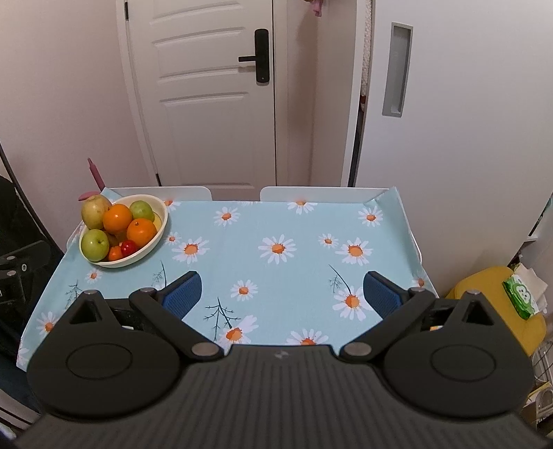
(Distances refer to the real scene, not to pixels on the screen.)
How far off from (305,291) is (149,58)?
1.356 metres

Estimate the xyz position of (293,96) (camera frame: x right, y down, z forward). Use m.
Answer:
(0.081, -0.634, 1.173)

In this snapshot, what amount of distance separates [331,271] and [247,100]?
108.2 cm

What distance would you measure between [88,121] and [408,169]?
4.134ft

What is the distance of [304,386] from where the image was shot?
4.6 centimetres

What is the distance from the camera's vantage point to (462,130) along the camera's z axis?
46.2 cm

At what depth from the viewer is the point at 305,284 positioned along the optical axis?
38.8cm

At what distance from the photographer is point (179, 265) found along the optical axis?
41.4 centimetres

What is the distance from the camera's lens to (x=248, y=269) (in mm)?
410

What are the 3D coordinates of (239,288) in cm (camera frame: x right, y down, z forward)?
(-5.6, 9.7, 38.2)

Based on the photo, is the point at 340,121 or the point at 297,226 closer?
the point at 297,226

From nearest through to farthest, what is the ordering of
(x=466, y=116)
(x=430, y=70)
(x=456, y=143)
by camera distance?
(x=430, y=70) → (x=466, y=116) → (x=456, y=143)

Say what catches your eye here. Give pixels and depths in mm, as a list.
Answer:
- daisy-print desk (277, 277): 399 mm
- cream bowl (157, 239): 416 mm

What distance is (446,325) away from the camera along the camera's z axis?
6.1 centimetres

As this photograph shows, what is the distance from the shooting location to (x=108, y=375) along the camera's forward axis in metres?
0.042

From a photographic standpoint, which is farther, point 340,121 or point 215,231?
point 340,121

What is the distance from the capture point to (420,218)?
64.5cm

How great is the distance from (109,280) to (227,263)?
222mm
